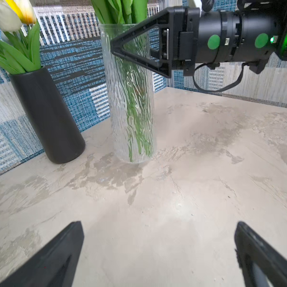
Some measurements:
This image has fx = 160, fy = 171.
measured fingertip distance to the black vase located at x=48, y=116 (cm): 37.8
